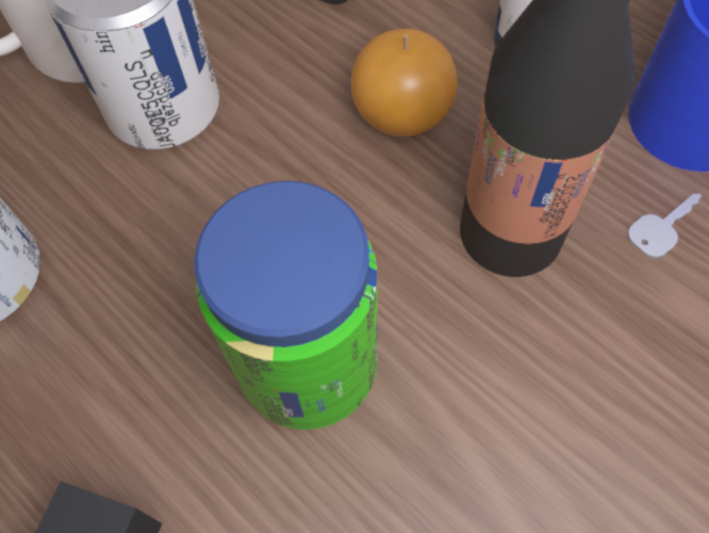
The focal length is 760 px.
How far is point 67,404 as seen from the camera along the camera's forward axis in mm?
402

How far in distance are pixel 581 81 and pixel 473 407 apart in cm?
18.0

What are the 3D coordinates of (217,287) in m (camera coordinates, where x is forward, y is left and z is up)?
(0.287, 0.052, -0.008)

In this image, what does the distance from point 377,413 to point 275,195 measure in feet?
0.476

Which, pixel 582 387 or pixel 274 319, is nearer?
pixel 274 319

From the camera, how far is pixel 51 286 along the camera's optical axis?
0.433m

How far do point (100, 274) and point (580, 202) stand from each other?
26.8 centimetres

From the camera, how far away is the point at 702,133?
426 mm

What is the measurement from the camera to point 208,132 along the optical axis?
1.572 feet

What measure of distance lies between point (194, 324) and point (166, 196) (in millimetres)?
87

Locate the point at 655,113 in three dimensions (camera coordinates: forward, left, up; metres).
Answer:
(0.440, -0.175, 0.089)

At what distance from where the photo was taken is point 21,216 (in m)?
0.455

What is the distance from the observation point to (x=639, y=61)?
1.625ft

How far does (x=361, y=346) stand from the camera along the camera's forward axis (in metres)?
0.323

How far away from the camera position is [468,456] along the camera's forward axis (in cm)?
38.3

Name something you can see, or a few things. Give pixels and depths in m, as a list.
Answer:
- can (134,37): 0.387 m
- key (659,230): 0.435 m
- jar (292,301): 0.283 m
- mug (707,78): 0.394 m
